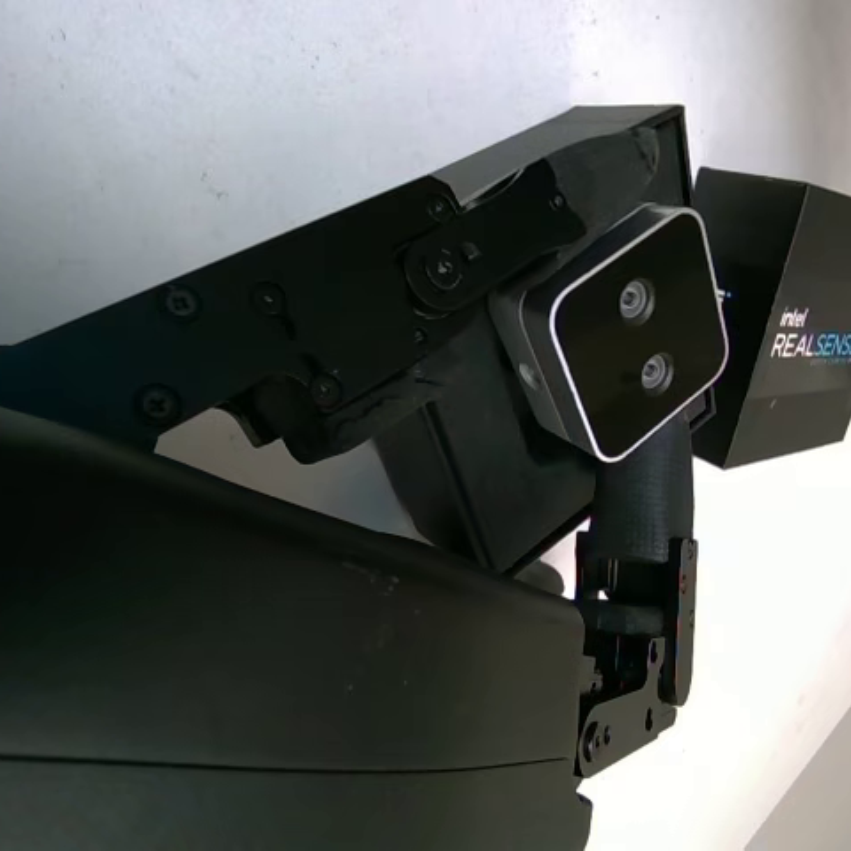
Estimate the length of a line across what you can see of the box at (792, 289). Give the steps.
Actual size: about 9.6 cm
Opposite edges: (766, 457), (809, 184)
Apparent size = sqrt((809 - 766)^2 + (457 - 184)^2) = 276 px
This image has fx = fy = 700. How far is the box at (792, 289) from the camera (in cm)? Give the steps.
Depth = focal length * actual size / apparent size = 700 * 9.6 / 276 = 24.3 cm
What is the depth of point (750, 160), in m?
0.248
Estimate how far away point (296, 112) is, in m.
0.143
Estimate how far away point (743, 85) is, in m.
0.232
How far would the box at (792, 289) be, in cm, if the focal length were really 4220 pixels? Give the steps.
Depth = focal length * actual size / apparent size = 4220 * 9.6 / 276 = 146.8 cm
